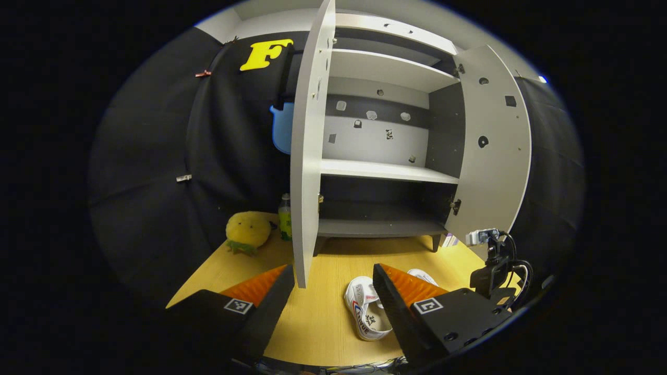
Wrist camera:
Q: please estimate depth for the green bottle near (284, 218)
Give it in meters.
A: 0.587 m.
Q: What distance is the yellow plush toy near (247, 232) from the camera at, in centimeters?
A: 50.1 cm.
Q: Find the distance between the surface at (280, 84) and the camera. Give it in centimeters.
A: 65.5 cm.
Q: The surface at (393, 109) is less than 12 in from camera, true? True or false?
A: False.
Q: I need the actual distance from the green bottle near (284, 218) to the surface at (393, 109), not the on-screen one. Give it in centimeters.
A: 69.2 cm.
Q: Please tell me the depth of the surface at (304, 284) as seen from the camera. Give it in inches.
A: 9.8 in.
